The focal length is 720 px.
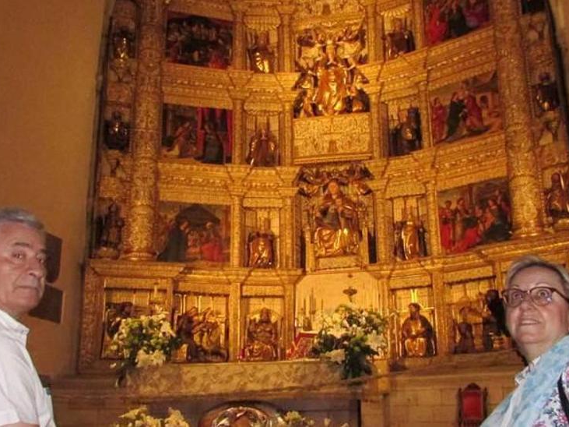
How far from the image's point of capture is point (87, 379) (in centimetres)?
1117

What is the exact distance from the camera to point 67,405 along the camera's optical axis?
10797mm

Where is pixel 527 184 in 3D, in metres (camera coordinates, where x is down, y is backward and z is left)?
(-0.47, -11.43, -3.90)

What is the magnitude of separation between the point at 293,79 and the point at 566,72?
521 centimetres

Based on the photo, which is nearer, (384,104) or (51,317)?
(51,317)

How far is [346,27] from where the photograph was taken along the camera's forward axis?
14621 mm

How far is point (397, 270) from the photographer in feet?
41.8

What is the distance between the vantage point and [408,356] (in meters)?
12.0

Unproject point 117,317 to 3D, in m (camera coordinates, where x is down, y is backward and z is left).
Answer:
(1.75, -12.14, 2.81)

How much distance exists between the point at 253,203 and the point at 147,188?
2.03 meters

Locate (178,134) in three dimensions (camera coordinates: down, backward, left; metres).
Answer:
(-1.50, -13.70, 2.01)

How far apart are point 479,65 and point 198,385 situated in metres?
7.71

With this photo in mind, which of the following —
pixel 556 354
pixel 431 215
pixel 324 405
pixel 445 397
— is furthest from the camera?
pixel 431 215

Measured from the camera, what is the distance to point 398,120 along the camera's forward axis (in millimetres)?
13667

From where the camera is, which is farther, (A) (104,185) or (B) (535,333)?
(A) (104,185)

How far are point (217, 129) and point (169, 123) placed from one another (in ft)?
3.06

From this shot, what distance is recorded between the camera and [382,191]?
1341 centimetres

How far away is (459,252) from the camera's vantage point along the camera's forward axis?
12154 mm

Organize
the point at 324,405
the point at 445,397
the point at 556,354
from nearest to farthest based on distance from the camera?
the point at 556,354 < the point at 324,405 < the point at 445,397

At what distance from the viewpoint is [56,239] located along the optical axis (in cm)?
1164

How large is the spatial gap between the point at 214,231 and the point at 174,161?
1500 millimetres

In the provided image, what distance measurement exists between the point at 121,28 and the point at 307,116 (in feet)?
12.9

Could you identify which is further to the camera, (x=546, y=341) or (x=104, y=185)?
(x=104, y=185)
